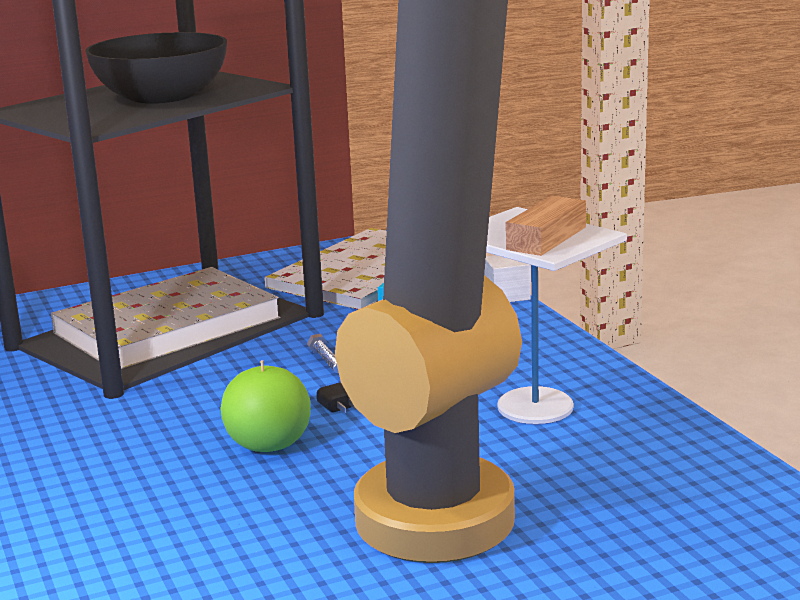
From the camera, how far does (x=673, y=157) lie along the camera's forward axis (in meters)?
4.981

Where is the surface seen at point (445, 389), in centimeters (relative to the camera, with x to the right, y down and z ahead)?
(3.5, 6.8, 104.7)

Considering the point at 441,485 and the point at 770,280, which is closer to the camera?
the point at 441,485

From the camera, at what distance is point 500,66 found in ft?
3.232

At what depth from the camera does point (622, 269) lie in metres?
3.706

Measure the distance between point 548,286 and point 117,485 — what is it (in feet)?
10.187

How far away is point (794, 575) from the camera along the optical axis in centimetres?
106.2

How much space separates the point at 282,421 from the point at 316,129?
955 millimetres

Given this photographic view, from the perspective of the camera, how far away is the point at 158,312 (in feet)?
5.088

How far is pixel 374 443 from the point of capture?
4.257 ft

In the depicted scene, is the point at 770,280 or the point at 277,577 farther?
the point at 770,280

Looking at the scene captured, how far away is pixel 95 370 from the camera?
1470mm

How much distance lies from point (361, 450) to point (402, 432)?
0.199m

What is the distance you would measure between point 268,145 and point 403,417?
1.114 m

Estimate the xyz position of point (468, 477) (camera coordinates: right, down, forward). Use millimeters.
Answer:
(55, 143, 1112)

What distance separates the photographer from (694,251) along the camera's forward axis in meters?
4.500

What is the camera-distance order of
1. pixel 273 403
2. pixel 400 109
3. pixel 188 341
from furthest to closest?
pixel 188 341, pixel 273 403, pixel 400 109
